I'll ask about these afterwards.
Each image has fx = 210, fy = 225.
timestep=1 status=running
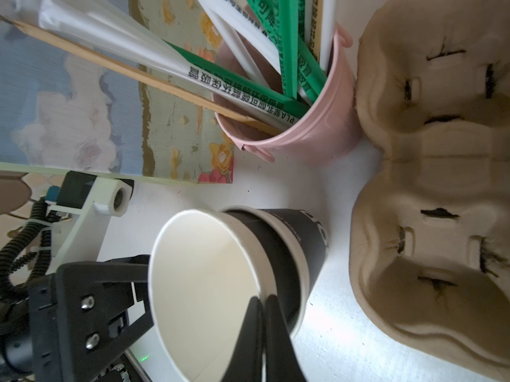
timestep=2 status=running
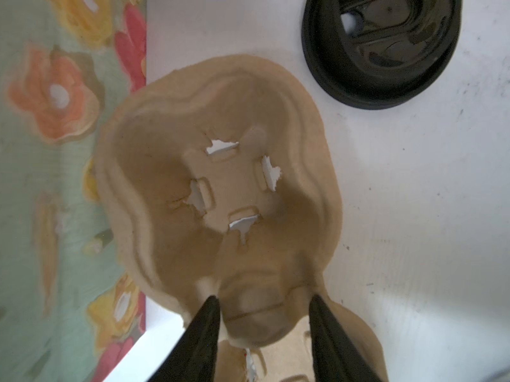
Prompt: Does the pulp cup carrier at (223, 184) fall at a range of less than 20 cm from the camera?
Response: Yes

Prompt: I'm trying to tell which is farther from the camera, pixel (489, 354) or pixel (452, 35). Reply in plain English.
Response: The farther one is pixel (489, 354).

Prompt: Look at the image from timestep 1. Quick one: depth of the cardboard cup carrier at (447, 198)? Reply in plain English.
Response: About 12.2 cm.

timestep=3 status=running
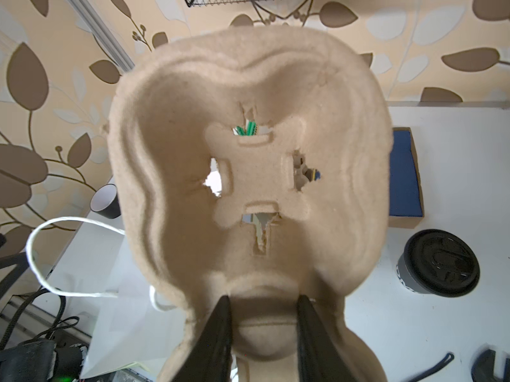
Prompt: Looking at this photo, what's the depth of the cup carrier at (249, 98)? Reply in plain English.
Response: Around 8.5 cm.

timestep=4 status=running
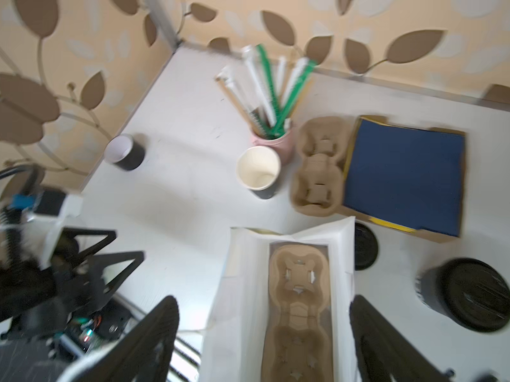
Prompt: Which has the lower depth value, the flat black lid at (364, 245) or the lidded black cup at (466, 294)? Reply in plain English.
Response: The lidded black cup is closer to the camera.

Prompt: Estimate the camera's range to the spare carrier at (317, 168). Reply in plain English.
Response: Approximately 44.3 cm.

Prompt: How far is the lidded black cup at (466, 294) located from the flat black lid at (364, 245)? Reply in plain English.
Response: I get 15.7 cm.

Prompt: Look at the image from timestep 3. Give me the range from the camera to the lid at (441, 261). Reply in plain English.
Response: Roughly 29.2 cm.

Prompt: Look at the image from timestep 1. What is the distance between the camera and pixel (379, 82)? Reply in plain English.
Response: 13.9 cm or so.

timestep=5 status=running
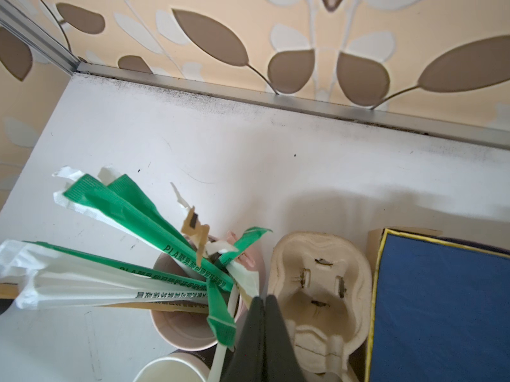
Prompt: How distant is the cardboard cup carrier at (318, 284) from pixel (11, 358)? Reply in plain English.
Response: About 49.1 cm.

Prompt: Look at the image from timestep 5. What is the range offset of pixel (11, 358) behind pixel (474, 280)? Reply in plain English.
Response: Close to 15.8 cm.

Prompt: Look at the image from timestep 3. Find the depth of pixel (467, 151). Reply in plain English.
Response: I'd say 46.2 cm.

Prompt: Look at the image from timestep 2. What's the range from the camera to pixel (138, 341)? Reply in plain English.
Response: Roughly 15.4 cm from the viewpoint.

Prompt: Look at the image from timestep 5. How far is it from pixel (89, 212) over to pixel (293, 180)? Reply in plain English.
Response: ~24.8 cm

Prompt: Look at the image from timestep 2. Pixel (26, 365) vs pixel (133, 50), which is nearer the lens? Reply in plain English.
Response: The closer one is pixel (26, 365).

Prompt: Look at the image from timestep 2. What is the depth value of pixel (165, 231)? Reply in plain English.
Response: 11.3 cm.

